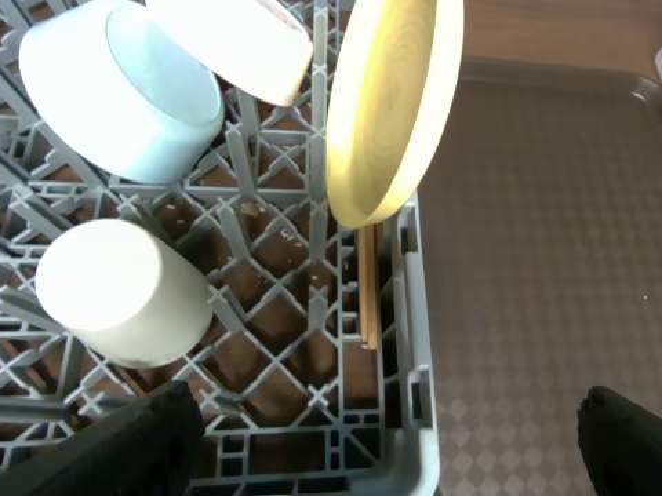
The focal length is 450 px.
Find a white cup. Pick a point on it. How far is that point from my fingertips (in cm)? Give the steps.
Where the fingertips would meet: pixel (385, 407), depth ≈ 9.5 cm
White cup: pixel (120, 288), depth ≈ 21.8 cm
Forward = object depth − fingertip depth = 21.8 − 9.5 = 12.3 cm
Right of the fingertips ≈ -13.1 cm
Down from the fingertips ≈ -1.4 cm
Total distance = √(forward² + right² + down²) = √(12.3² + (-13.1)² + (-1.4)²) = 18.0 cm
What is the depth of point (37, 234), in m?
0.315
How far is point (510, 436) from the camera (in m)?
0.323
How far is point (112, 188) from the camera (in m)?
0.329
